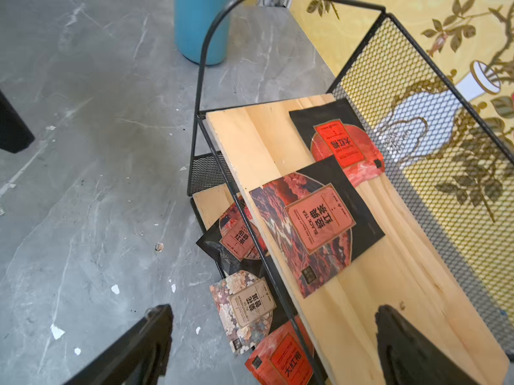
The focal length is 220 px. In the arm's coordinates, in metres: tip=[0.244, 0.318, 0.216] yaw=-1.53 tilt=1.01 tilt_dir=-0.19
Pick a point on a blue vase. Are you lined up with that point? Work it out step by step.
Blue vase: at (193, 12)
Spot straight below the gripper: (213, 320)
Error right in the image ≈ -0.100 m
Error up in the image ≈ 0.406 m
Image right, in the arm's axes = (cos(yaw), sin(yaw)) = (cos(-1.53), sin(-1.53)) = (0.041, -0.999)
Image up, in the arm's axes = (-sin(yaw), cos(yaw)) = (0.999, 0.041)
Move = error right * image right + error up * image up = -0.100 * (0.041, -0.999) + 0.406 * (0.999, 0.041) = (0.401, 0.117) m
Goal = tip + move = (0.244, 0.318) + (0.401, 0.117) = (0.645, 0.435) m
Length of the move = sqrt(0.401^2 + 0.117^2) = 0.418 m
Lined up (within 0.02 m)? 0.418 >= 0.02, so no
